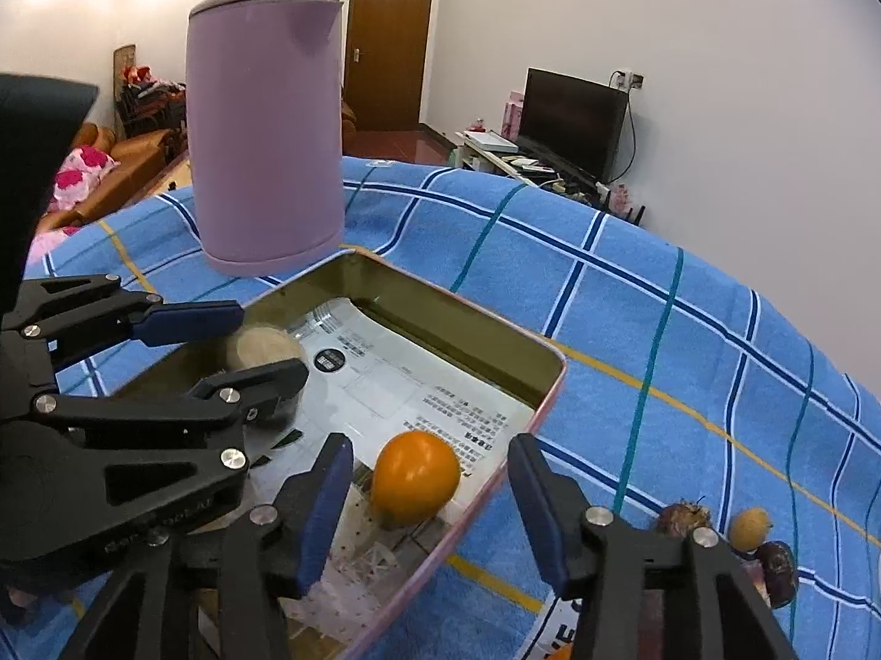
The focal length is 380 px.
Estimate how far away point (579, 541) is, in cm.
6.9
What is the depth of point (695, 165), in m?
1.034
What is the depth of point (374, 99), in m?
3.475
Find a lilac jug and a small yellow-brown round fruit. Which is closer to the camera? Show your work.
Lilac jug: pixel (264, 49), depth: about 16.9 cm
Small yellow-brown round fruit: pixel (418, 472), depth: about 13.3 cm
Compare the depths: 13.3 < 16.9
Answer: small yellow-brown round fruit
